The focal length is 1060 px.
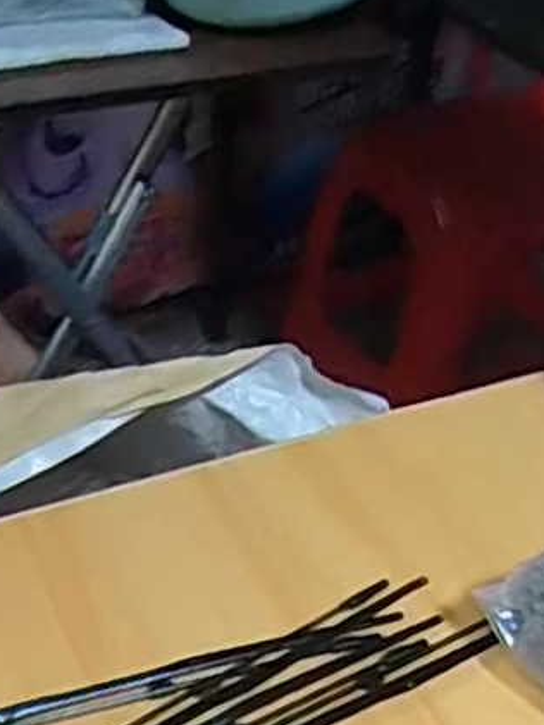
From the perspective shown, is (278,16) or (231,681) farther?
(278,16)

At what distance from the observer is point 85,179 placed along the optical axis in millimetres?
1617

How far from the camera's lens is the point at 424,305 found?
1.493 metres

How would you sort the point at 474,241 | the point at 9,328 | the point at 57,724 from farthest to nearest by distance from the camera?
the point at 474,241
the point at 9,328
the point at 57,724

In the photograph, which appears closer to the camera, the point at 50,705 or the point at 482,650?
the point at 50,705

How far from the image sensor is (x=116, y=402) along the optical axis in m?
0.718

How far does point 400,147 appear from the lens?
1.630 meters

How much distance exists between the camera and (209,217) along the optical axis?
6.387 ft

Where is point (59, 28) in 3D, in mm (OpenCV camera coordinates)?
(-187, -290, 961)

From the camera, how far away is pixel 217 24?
3.249ft

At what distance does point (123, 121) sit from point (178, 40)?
59.2cm

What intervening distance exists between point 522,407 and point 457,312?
0.946 meters

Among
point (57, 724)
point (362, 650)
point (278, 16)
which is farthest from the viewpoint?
point (278, 16)

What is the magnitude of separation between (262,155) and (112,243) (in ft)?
2.647

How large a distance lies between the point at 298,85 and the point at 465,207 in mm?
464

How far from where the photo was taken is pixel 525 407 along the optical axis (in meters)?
0.553

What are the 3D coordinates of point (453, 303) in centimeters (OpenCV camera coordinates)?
(25.0, -7.9, 148.3)

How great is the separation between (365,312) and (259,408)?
1012 millimetres

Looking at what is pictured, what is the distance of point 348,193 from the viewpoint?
1.657 meters

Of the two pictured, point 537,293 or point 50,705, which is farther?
point 537,293

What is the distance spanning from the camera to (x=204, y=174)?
6.117ft

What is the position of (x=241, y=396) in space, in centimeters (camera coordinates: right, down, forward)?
(-2.1, 2.5, 74.4)

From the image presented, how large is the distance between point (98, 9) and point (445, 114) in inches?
29.73
